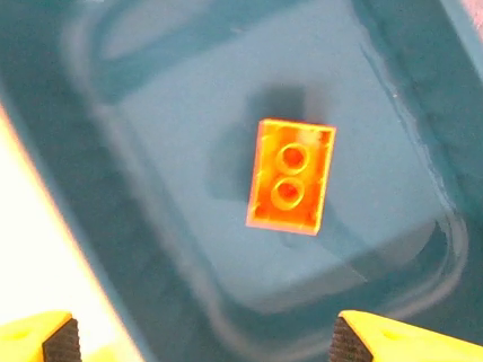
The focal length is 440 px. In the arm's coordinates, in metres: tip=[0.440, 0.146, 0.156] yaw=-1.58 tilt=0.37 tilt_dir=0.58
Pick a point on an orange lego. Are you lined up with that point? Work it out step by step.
Orange lego: at (291, 176)
Spot straight below the gripper: (256, 206)
Gap right in the picture ≈ 0.015 m
Gap up in the picture ≈ 0.014 m
Picture right, in the arm's axes = (cos(yaw), sin(yaw)) = (cos(-1.58), sin(-1.58)) = (-0.009, -1.000)
Picture up, in the arm's axes = (-sin(yaw), cos(yaw)) = (1.000, -0.009)
Move = gap right * picture right + gap up * picture up = 0.015 * (-0.009, -1.000) + 0.014 * (1.000, -0.009) = (0.014, -0.015) m
New position = tip + move = (0.440, 0.146) + (0.014, -0.015) = (0.454, 0.131) m
Length of the move = sqrt(0.014^2 + (-0.015)^2) = 0.021 m
Lined up (within 0.02 m)? 0.021 >= 0.02, so no
